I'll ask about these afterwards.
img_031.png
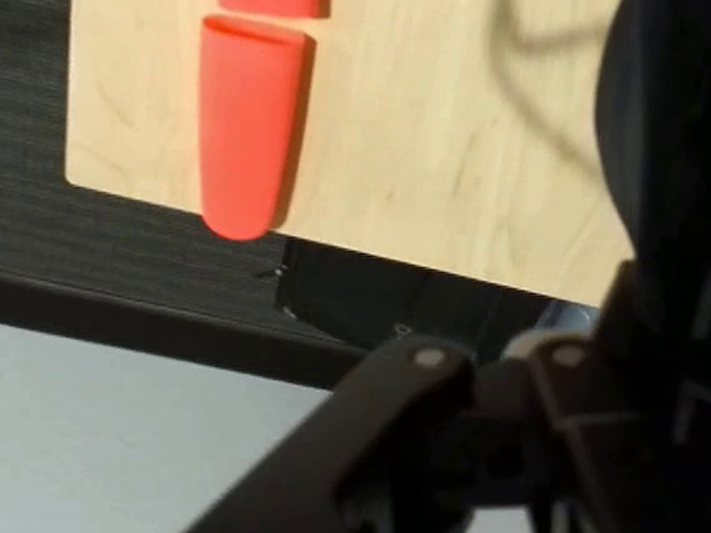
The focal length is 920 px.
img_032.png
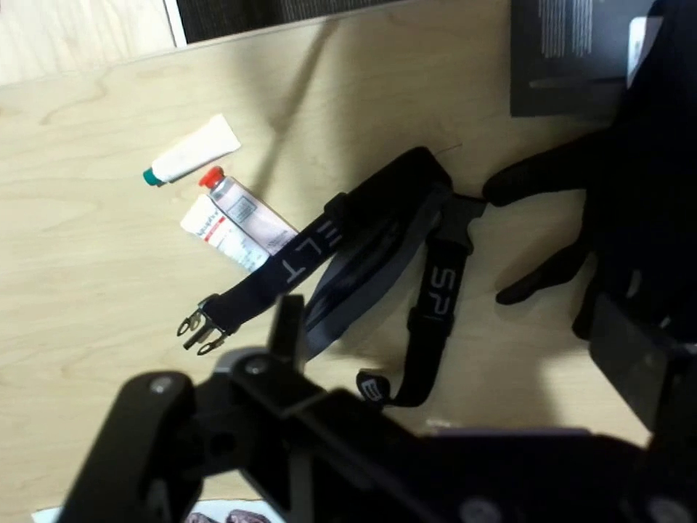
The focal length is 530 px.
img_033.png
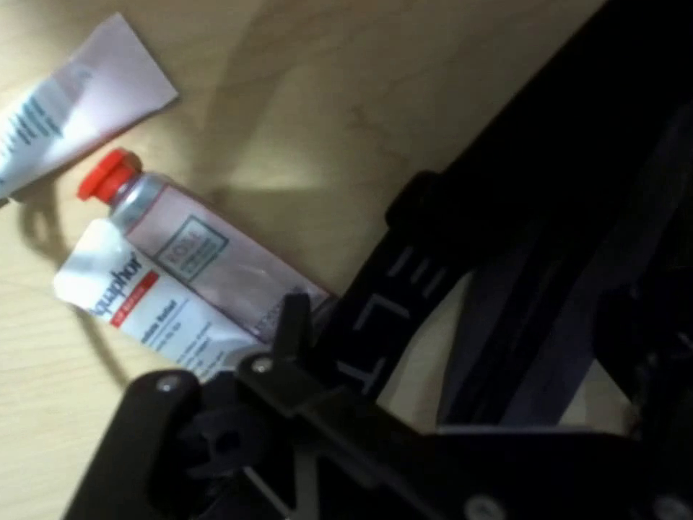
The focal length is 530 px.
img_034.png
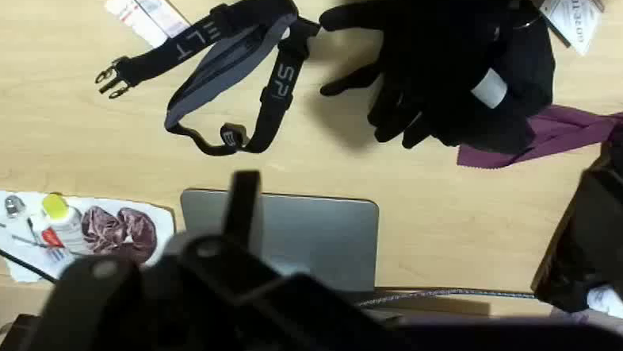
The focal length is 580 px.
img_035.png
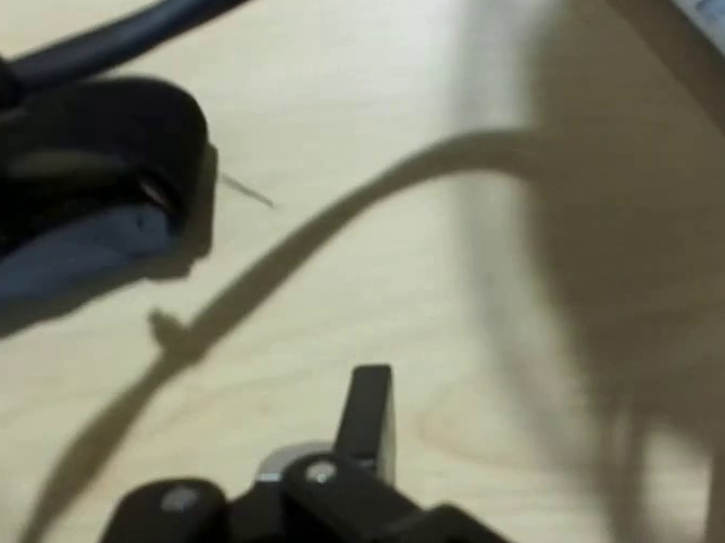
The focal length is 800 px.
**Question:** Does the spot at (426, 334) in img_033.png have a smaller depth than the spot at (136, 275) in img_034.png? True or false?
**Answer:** False

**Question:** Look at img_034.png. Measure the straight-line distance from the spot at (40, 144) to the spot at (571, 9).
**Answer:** 0.59 m

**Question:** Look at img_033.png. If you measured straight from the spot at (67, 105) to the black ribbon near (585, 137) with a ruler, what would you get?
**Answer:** 0.14 m

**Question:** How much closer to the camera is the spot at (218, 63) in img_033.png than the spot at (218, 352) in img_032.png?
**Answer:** 0.29 m

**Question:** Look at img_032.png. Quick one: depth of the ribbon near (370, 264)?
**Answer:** 0.36 m

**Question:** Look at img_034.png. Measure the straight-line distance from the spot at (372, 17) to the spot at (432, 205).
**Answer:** 0.26 m

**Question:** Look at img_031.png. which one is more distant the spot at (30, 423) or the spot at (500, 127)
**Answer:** The spot at (30, 423)

